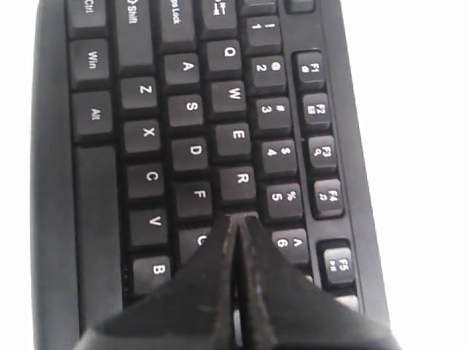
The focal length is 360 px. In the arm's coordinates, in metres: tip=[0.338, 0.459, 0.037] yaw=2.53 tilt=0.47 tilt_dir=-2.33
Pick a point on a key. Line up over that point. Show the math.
Key: at (89, 69)
Going straight down, the gripper lands at: (230, 250)
Gap right in the picture ≈ -0.061 m
Gap up in the picture ≈ 0.073 m
Picture right, in the arm's axes = (cos(yaw), sin(yaw)) = (cos(2.53), sin(2.53)) = (-0.819, 0.574)
Picture up, in the arm's axes = (-sin(yaw), cos(yaw)) = (-0.574, -0.819)
Move = gap right · picture right + gap up · picture up = -0.061 · (-0.819, 0.574) + 0.073 · (-0.574, -0.819) = (0.008, -0.095) m
Target = tip + move = (0.338, 0.459) + (0.008, -0.095) = (0.346, 0.364) m
Distance to move = √(0.008² + (-0.095)²) = 0.095 m
Already lined up (within 0.02 m)? 0.095 ≥ 0.02, so no
